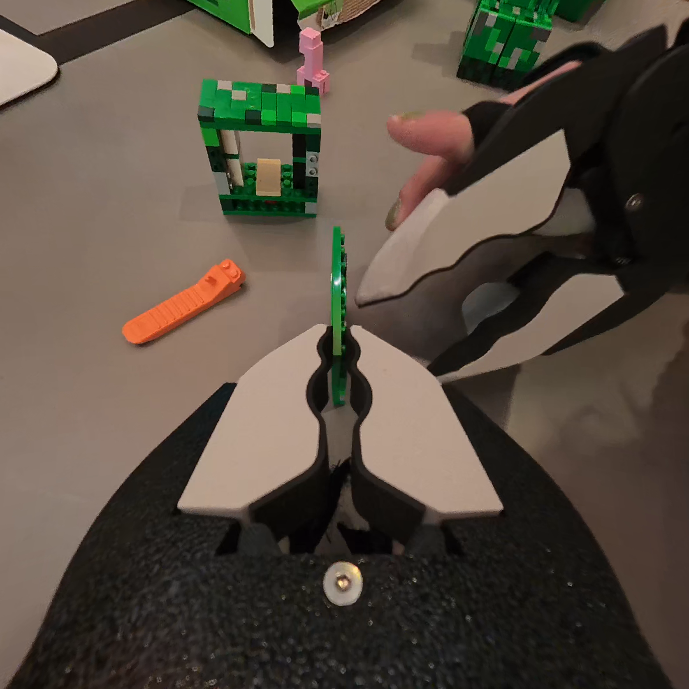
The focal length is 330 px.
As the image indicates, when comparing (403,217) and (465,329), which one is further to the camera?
(465,329)

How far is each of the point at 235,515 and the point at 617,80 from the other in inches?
6.43

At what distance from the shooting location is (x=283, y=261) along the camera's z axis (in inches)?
8.60

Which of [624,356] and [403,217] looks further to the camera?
[624,356]

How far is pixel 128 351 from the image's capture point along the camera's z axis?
0.178m

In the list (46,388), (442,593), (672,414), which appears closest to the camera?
(442,593)

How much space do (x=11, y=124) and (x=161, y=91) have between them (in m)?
0.110

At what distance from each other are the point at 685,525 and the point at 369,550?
168mm

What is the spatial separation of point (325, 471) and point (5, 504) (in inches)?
6.50

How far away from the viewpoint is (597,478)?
0.590 feet

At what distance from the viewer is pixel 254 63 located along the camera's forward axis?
1.025ft

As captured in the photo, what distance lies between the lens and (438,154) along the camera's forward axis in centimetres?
14.0

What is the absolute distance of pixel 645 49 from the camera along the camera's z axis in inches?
4.13

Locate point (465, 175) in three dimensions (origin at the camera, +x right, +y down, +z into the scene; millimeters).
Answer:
(42, -59, 118)

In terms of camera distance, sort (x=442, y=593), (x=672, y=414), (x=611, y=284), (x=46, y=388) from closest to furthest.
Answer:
(x=442, y=593)
(x=611, y=284)
(x=46, y=388)
(x=672, y=414)

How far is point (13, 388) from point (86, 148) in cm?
18.2

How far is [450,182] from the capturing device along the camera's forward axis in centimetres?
12.1

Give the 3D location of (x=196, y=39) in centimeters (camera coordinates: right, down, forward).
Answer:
(-14.0, -28.7, 31.8)

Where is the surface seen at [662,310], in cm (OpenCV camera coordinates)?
(22.5, -2.4, 23.9)

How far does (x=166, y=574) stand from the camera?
5.2cm

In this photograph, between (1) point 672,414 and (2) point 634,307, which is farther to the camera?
(1) point 672,414

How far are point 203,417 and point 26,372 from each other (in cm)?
15.2

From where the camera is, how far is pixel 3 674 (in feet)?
0.386
